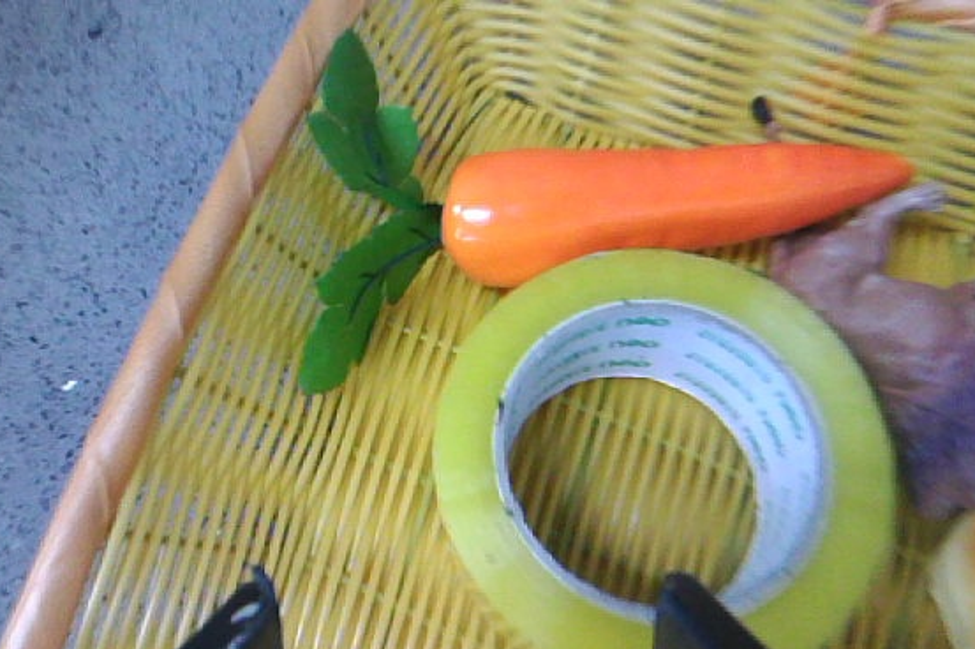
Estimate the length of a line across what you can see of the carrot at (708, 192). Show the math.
True span ~ 14.0 cm
Edges: (443, 227), (909, 166)
Apparent span = sqrt((909 - 443)**2 + (227 - 166)**2) = 470 px
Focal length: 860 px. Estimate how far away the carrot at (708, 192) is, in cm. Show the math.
Depth = focal length * true span / apparent span = 860 * 14.0 / 470 = 25.6 cm
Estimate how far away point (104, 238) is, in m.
0.30
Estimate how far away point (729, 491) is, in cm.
26.0
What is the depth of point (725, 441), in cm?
26.5
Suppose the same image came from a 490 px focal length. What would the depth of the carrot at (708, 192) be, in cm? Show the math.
Depth = focal length * true span / apparent span = 490 * 14.0 / 470 = 14.6 cm
